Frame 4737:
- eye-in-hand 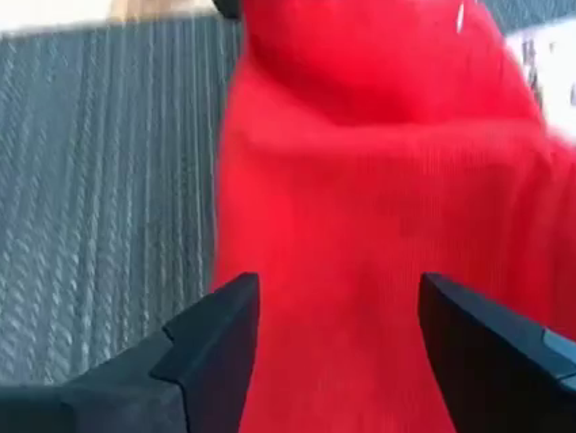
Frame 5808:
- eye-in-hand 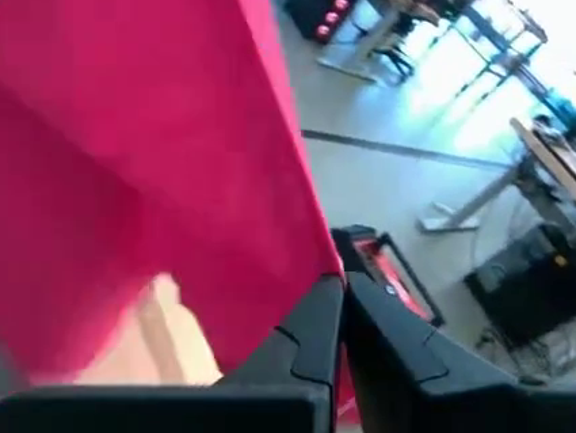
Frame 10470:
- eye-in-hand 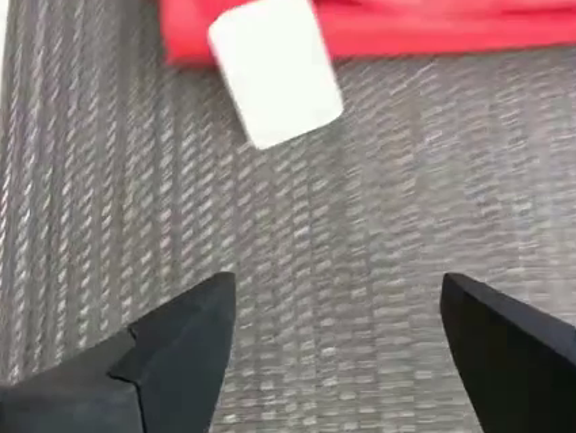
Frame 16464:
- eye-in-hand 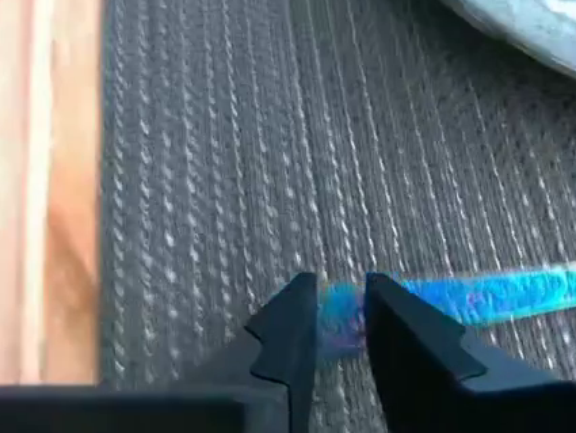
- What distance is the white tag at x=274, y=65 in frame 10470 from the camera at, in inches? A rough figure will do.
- Its depth is about 7 in.
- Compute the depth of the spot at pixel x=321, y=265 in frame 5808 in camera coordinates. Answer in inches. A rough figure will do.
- Depth: 5 in.
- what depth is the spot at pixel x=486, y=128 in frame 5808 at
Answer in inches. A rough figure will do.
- The depth is 193 in.
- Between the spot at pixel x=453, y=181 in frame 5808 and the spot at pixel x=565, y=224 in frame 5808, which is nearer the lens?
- Pretty sure it's the spot at pixel x=565, y=224 in frame 5808.
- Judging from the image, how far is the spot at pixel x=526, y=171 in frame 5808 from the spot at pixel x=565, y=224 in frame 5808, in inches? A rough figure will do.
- About 16 in, straight-line.
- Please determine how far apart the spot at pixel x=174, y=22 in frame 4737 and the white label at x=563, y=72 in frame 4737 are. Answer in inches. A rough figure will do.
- About 8 in apart.
